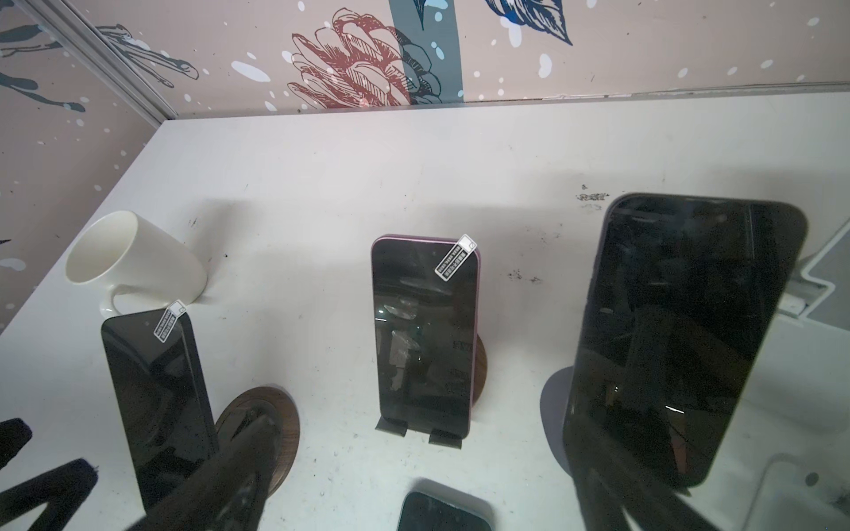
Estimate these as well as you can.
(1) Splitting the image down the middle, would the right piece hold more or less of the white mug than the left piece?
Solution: less
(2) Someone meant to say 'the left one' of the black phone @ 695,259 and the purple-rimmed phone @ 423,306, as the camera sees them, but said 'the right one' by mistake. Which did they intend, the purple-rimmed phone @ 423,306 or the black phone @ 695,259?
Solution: the purple-rimmed phone
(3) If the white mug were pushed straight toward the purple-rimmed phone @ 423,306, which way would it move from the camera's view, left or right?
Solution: right
